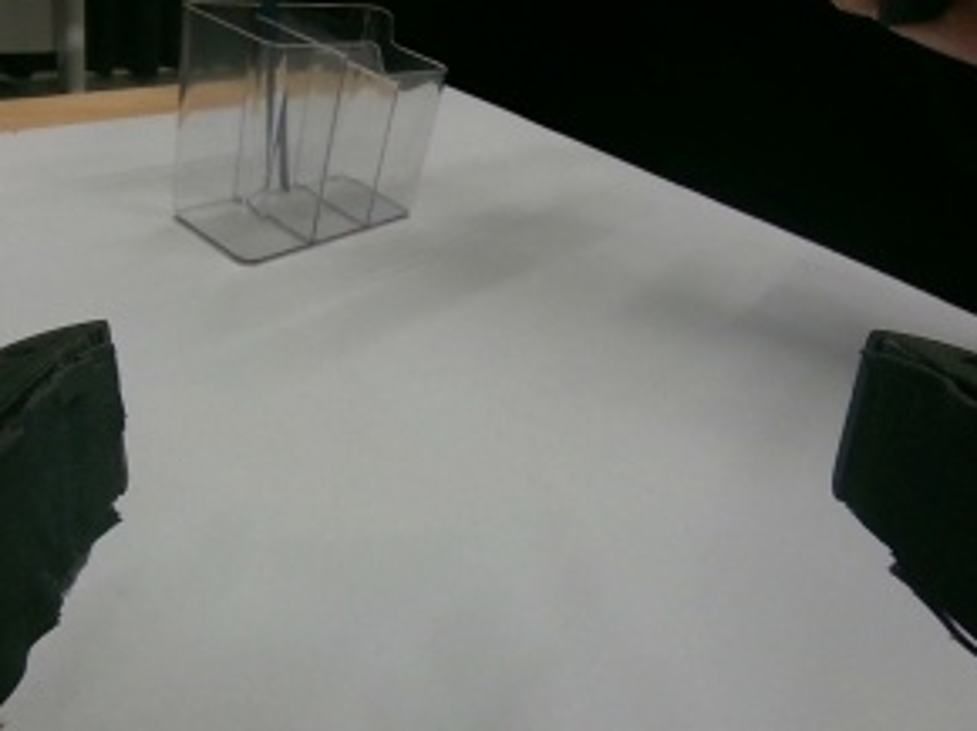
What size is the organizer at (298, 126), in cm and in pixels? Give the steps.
True size ≈ 13.2 cm
Opposite edges: (176, 124), (428, 141)
Apparent size = √((428 − 176)² + (141 − 124)²) = 253 px
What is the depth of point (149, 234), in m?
0.34
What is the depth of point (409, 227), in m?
0.41
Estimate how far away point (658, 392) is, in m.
0.33
